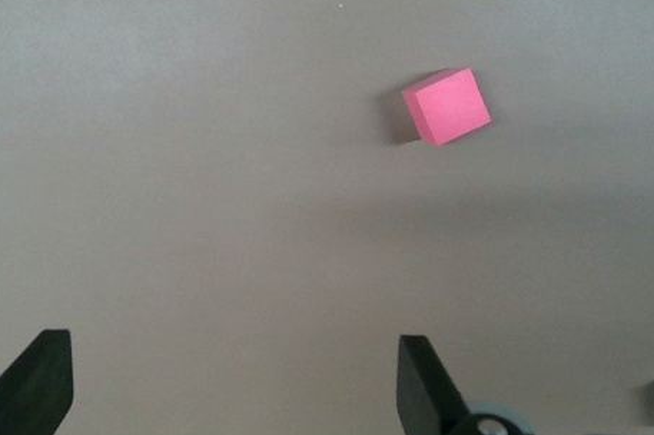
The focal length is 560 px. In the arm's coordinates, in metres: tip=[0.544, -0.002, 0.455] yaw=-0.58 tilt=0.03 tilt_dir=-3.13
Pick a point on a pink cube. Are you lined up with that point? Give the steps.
Pink cube: at (445, 103)
Where the gripper would land: (272, 168)
Offset right in the picture ≈ 0.174 m
Offset up in the picture ≈ 0.070 m
Picture right, in the arm's axes = (cos(yaw), sin(yaw)) = (cos(-0.58), sin(-0.58)) = (0.836, -0.548)
Picture up, in the arm's axes = (-sin(yaw), cos(yaw)) = (0.548, 0.836)
Move = offset right × picture right + offset up × picture up = 0.174 × (0.836, -0.548) + 0.070 × (0.548, 0.836) = (0.184, -0.037) m
Target = tip + move = (0.544, -0.002) + (0.184, -0.037) = (0.728, -0.039) m
Distance to move = √(0.184² + (-0.037)²) = 0.188 m
Lined up (within 0.02 m)? 0.188 ≥ 0.02, so no
